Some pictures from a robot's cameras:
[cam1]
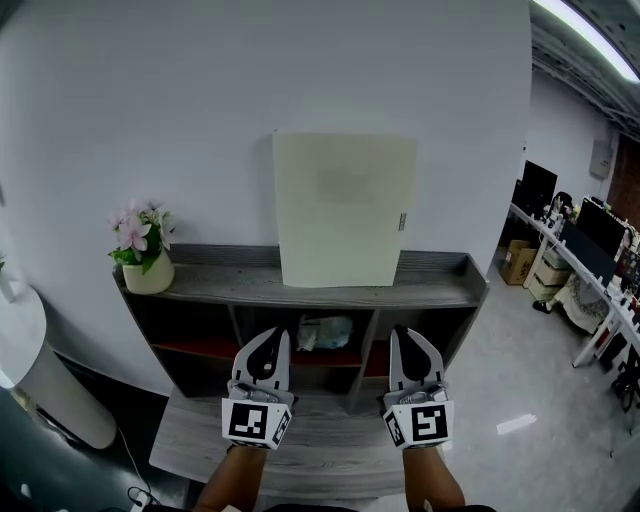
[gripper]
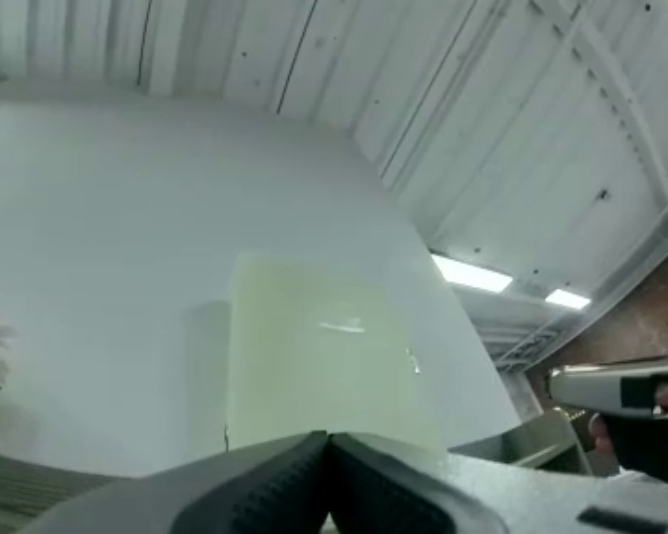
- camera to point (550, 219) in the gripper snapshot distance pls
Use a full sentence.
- The depth of point (550, 219) in the gripper snapshot is 2351 millimetres.
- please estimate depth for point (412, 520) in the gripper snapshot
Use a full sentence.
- The camera is separated from point (412, 520) in the gripper snapshot by 56 millimetres.
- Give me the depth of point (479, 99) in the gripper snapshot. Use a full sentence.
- Point (479, 99) in the gripper snapshot appears at a camera distance of 1606 millimetres.
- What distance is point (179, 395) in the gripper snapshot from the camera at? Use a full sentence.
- The camera sees point (179, 395) in the gripper snapshot at a depth of 275 millimetres.
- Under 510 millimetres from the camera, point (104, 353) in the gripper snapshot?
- Yes.
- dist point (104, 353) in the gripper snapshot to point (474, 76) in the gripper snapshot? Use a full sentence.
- Point (104, 353) in the gripper snapshot and point (474, 76) in the gripper snapshot are 2128 millimetres apart.
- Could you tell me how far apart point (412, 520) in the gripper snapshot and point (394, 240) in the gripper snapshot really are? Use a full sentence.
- distance from point (412, 520) in the gripper snapshot to point (394, 240) in the gripper snapshot is roughly 765 millimetres
